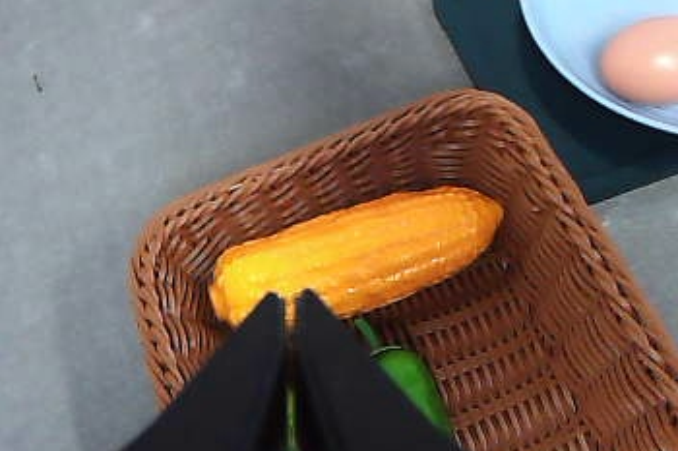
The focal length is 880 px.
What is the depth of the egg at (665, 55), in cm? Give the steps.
Physical size: about 4.5 cm
Edge pixels: (665, 16), (665, 103)
Size in pixels = 103 - 16 = 87 px
Depth = focal length * physical size / size in pixels = 880 * 4.5 / 87 = 45.5 cm
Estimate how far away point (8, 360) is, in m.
0.467
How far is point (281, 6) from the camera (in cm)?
55.2
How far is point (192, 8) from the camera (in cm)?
56.7
